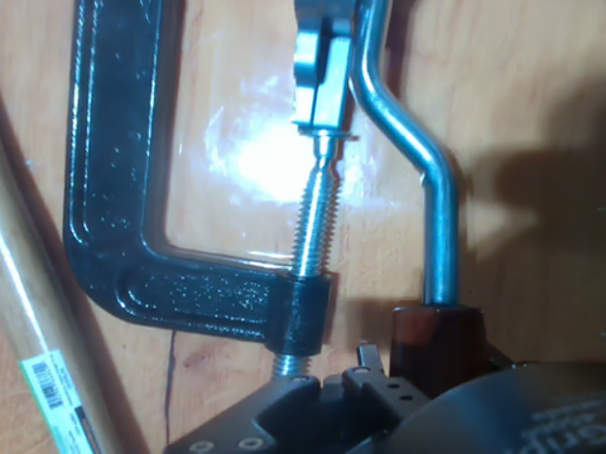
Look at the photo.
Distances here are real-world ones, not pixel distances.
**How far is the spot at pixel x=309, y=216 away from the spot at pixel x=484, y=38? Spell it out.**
eleven centimetres

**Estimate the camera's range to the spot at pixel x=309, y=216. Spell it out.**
twenty-six centimetres

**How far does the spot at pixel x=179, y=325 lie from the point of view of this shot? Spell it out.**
twenty-eight centimetres

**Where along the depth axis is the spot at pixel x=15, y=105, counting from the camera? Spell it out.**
twenty-nine centimetres

